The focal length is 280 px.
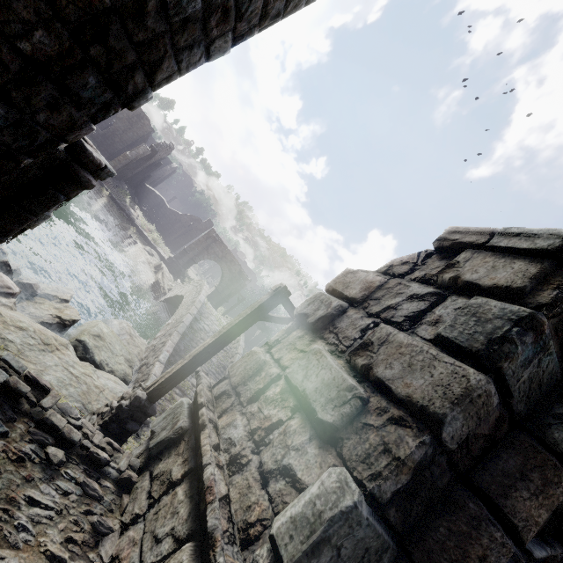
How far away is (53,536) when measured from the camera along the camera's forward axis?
2.33 meters

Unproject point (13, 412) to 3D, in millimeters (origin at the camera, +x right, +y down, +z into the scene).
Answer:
(-2535, 1236, 2664)

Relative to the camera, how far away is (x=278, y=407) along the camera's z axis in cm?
292

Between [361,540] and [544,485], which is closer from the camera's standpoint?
[361,540]

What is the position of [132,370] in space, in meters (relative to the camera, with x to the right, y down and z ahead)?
(-5.57, 3.33, 10.51)

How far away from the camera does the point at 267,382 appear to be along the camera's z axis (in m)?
3.35

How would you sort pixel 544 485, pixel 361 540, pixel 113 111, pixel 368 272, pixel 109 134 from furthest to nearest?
pixel 109 134
pixel 368 272
pixel 113 111
pixel 544 485
pixel 361 540

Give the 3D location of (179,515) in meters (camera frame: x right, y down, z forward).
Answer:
(-0.91, 2.10, 2.53)

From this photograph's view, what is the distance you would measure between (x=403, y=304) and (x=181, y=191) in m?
84.2

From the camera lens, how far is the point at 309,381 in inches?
113

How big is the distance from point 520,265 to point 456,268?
0.52m

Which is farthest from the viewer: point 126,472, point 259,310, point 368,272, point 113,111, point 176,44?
point 259,310

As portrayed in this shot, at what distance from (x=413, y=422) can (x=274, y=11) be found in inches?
171

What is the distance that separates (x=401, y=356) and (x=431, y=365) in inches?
10.5

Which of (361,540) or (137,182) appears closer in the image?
(361,540)

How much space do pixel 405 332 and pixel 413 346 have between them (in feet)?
0.87

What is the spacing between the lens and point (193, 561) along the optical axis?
2.08 meters

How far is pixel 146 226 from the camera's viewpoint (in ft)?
104

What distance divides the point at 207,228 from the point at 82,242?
22.7 m

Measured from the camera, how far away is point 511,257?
2695mm

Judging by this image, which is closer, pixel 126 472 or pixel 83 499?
pixel 83 499

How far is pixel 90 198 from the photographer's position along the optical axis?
2406cm

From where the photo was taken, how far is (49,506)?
8.02 ft
